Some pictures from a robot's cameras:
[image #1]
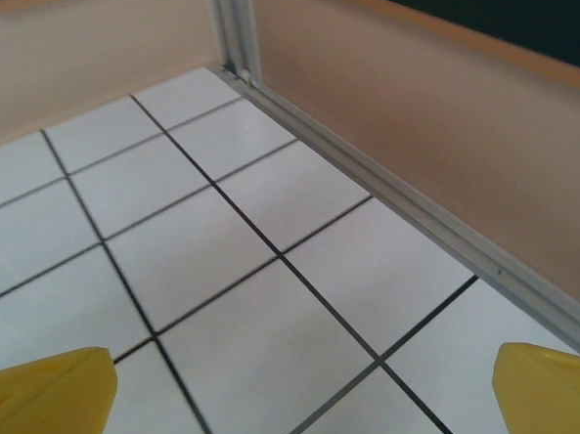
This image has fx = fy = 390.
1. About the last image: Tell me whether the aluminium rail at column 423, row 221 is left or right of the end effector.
right
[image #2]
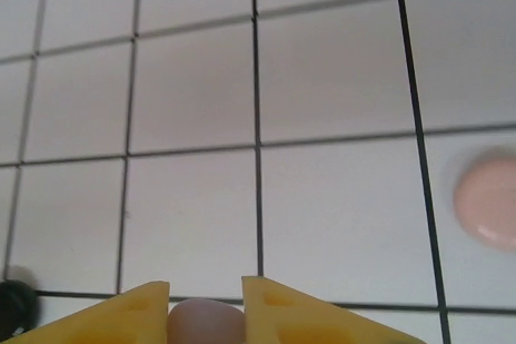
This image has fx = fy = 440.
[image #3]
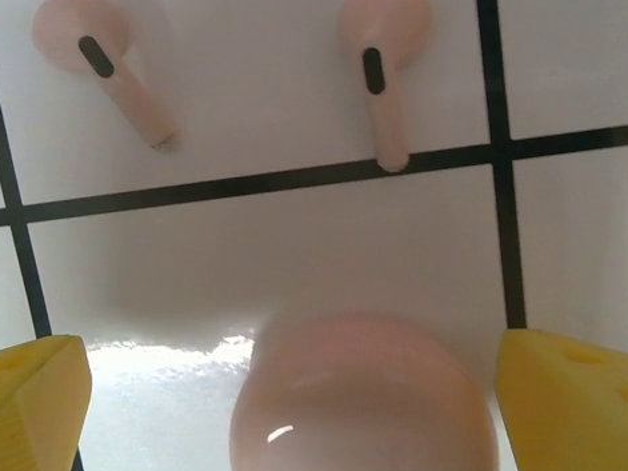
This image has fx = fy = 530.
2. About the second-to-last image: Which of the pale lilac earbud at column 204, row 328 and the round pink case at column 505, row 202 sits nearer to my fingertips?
the pale lilac earbud
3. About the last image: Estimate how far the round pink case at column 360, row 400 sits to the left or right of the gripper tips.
1.5 centimeters right
